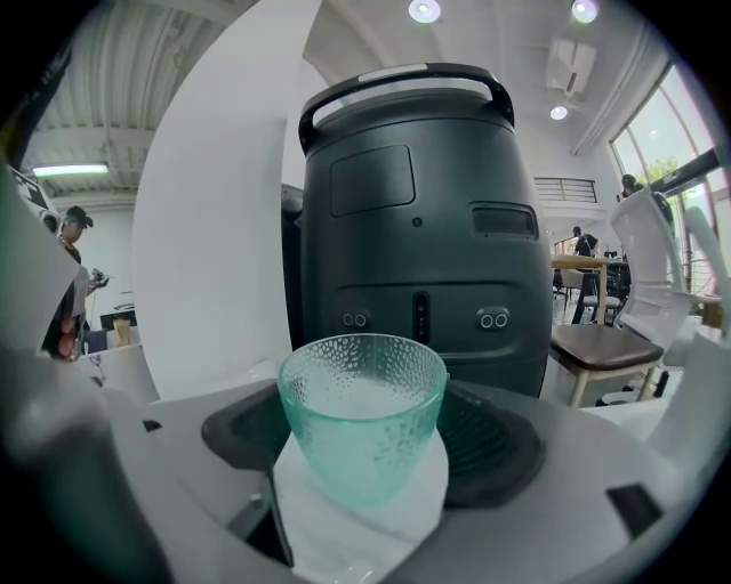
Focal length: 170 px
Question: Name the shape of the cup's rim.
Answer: Round

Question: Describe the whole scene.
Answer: A wide-angle view shows a translucent greenish cup in front of a large dark machine with a handle across its top. Around it is a bright, high-ceilinged room with white walls, chairs and tall windows. A few people are visible in the background.

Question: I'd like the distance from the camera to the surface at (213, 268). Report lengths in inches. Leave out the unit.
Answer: 7.8

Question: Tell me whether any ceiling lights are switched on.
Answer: Yes, several ceiling lights are on.

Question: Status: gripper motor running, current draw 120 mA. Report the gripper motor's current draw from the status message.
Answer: 120 mA

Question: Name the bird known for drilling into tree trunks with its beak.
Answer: The woodpecker is known for drilling into tree trunks with its beak.

